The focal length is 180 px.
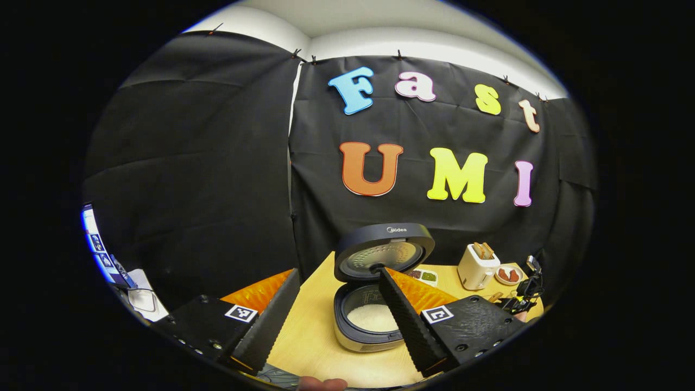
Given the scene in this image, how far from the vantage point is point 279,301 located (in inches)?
3.56

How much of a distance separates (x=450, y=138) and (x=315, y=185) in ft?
2.450

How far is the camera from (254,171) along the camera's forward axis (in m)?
0.674

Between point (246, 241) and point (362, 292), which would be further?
point (246, 241)

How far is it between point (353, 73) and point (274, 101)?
0.471 meters

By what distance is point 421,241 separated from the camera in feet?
0.962

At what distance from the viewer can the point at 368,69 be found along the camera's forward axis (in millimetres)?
711

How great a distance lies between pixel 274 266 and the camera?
80.7 centimetres

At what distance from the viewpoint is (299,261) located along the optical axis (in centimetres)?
97.7

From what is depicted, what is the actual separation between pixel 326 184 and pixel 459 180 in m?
0.672

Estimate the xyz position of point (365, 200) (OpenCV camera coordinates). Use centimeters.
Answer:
(9.2, 1.6, 84.5)

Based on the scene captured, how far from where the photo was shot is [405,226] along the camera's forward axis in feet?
0.956

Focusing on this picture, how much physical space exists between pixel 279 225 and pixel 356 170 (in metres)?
0.505

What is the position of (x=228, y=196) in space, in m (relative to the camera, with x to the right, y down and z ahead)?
(-0.470, -0.004, 0.576)

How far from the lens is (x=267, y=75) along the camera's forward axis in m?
0.578

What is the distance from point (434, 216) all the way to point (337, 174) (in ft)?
1.760

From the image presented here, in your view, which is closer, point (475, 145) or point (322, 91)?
point (475, 145)

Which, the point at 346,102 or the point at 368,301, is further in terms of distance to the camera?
the point at 346,102

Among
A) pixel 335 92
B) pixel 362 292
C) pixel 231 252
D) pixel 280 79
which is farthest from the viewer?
pixel 335 92

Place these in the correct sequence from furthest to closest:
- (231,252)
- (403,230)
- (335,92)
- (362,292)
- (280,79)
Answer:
(335,92) → (280,79) → (231,252) → (362,292) → (403,230)

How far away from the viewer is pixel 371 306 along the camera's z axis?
40.4cm

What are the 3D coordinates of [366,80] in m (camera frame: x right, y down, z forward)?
(0.108, -0.727, 0.733)

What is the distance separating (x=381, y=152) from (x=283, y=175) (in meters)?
0.506
